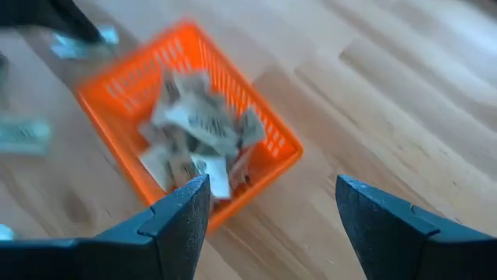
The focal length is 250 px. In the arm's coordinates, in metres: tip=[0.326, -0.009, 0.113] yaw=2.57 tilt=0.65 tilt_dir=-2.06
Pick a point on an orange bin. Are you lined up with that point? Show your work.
Orange bin: at (264, 136)
Going straight down, the gripper lands at: (272, 200)
Gap right in the image ≈ -0.006 m
Gap up in the image ≈ 0.050 m
Image right, in the arm's axes = (cos(yaw), sin(yaw)) = (cos(2.57), sin(2.57)) = (-0.841, 0.541)
Image up, in the arm's axes = (-sin(yaw), cos(yaw)) = (-0.541, -0.841)
Move = gap right * image right + gap up * image up = -0.006 * (-0.841, 0.541) + 0.050 * (-0.541, -0.841) = (-0.022, -0.045) m
Goal = tip + move = (0.326, -0.009) + (-0.022, -0.045) = (0.304, -0.054) m
Distance to move = sqrt((-0.022)^2 + (-0.045)^2) = 0.050 m
Lined up (within 0.02 m)? 0.050 >= 0.02, so no
